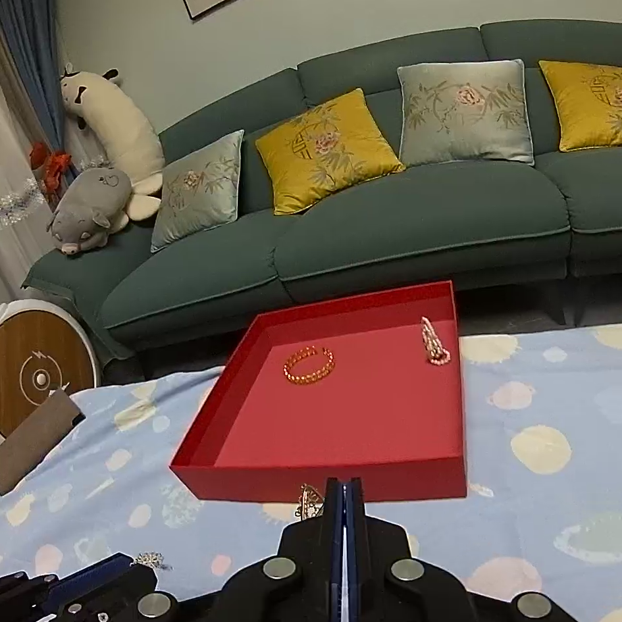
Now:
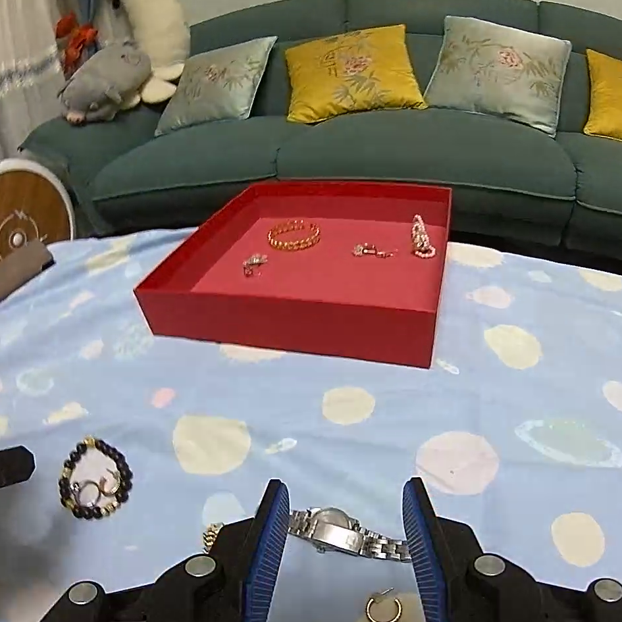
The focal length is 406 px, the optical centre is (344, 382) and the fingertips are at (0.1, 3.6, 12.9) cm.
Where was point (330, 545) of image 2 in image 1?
out of view
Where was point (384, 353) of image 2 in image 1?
[420, 491]
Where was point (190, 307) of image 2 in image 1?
[225, 474]
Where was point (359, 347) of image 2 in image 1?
[395, 488]
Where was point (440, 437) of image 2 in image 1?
[483, 568]
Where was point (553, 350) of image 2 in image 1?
[581, 441]
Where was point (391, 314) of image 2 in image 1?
[418, 463]
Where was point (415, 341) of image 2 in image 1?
[449, 474]
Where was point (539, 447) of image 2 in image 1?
[578, 554]
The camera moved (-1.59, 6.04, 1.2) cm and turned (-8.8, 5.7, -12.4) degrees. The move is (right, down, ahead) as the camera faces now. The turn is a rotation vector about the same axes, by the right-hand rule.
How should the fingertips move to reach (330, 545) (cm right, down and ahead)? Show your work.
In image 1: out of view, so can't triangulate
Depth ≈ 18.9 cm
Right of the camera ≈ -0.7 cm
Down from the camera ≈ 8.0 cm
Offset = (right, down, depth) − fingertips = (-0.7, 8.0, 18.9) − (0.1, 3.6, 12.9) = (-0.8, 4.4, 6.0) cm
Between the fingers? no
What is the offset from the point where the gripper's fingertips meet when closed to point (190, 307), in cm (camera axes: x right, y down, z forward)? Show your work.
In image 1: (225, 474)
Lens distortion: too large to triangulate
Depth ≈ 28.6 cm
Right of the camera ≈ -11.6 cm
Down from the camera ≈ -5.7 cm
Offset = (right, down, depth) − fingertips = (-11.6, -5.7, 28.6) − (0.1, 3.6, 12.9) = (-11.7, -9.3, 15.7) cm
Between the fingers? no
